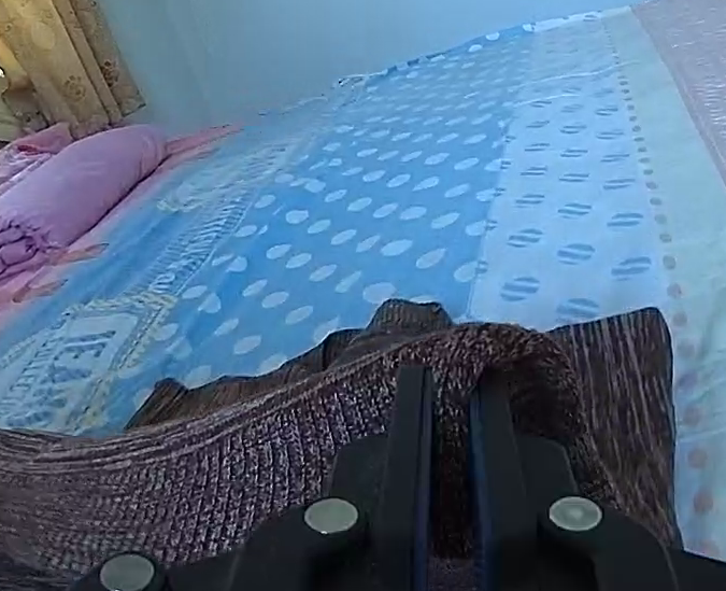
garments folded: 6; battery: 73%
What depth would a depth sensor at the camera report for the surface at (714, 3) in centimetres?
around 97.8 centimetres

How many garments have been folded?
6 garments

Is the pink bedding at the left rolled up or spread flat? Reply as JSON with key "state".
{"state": "rolled up"}

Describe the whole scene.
A dark gripper is closing on a brown knitted garment lying on a bed. The bed is covered with a blue sheet patterned with pale spots and stripes, and pink bedding sits at the left. Behind it are a light blue wall and a beige patterned curtain.

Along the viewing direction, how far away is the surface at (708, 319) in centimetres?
around 38.3 centimetres

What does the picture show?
A two-fingered gripper holds or touches a brown knitted garment on a bed with a blue patterned sheet.

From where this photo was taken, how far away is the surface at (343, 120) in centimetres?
around 119.3 centimetres

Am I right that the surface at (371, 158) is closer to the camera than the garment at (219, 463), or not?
no

